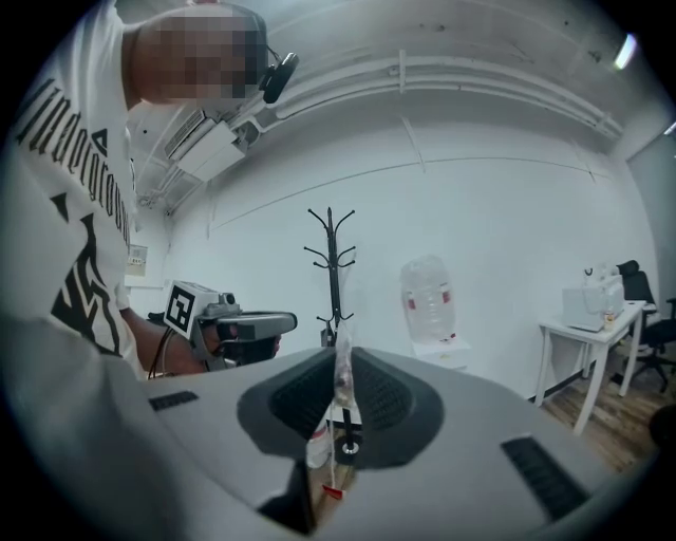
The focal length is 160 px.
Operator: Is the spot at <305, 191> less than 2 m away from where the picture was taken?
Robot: Yes.
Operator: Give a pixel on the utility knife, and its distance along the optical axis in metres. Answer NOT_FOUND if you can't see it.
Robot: NOT_FOUND
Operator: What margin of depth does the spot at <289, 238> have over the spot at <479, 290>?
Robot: It's 0.52 m deeper.
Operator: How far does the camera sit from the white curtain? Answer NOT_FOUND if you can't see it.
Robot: NOT_FOUND
